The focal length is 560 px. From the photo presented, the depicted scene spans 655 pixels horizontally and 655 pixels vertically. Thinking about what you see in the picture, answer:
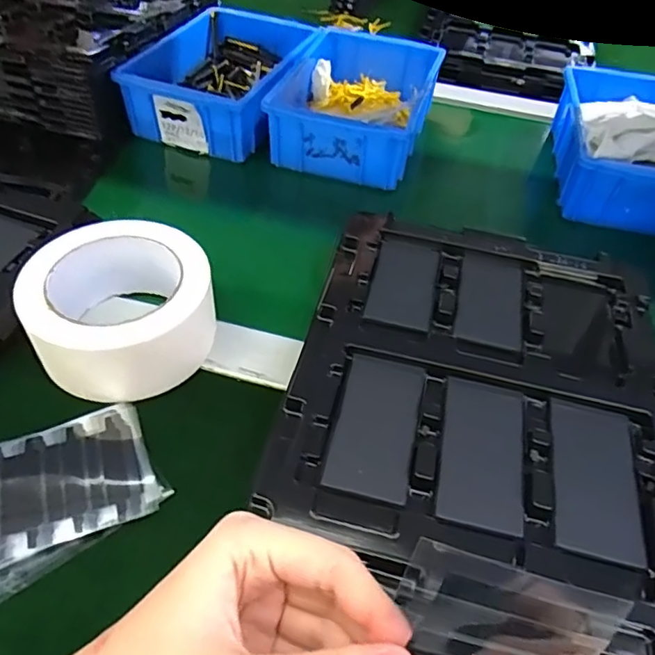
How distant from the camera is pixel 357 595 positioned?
0.183 metres

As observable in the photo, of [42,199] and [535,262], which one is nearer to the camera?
[535,262]

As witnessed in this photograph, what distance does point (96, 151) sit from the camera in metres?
0.523

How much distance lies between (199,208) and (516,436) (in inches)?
16.62

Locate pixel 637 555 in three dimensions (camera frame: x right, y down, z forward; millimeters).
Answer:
(148, 109, 267)

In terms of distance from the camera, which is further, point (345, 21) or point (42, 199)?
point (345, 21)

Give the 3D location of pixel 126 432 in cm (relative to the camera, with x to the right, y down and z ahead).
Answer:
(-11.8, 6.1, 32.7)

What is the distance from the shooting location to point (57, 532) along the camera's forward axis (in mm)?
287

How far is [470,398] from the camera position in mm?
327

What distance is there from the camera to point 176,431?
0.340 meters

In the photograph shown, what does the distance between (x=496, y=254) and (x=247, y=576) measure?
31.2cm

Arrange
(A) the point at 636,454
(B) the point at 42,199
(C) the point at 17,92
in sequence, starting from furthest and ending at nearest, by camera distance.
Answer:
(C) the point at 17,92, (B) the point at 42,199, (A) the point at 636,454

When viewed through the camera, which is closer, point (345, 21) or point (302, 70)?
point (302, 70)

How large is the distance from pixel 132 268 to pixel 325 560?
28.9cm

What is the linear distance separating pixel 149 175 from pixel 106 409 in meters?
0.326

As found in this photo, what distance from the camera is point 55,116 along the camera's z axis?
0.543m

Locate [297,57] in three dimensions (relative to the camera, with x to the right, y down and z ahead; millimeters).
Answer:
(-31, -276, 570)

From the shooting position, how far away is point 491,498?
0.284 m

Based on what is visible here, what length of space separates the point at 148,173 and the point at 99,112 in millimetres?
75

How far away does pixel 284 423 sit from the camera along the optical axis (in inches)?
12.36

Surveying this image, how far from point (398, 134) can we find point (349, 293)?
7.12 inches

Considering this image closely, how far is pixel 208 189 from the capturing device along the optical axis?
0.578 meters

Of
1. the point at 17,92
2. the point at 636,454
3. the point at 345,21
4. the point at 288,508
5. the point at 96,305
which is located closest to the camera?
the point at 288,508
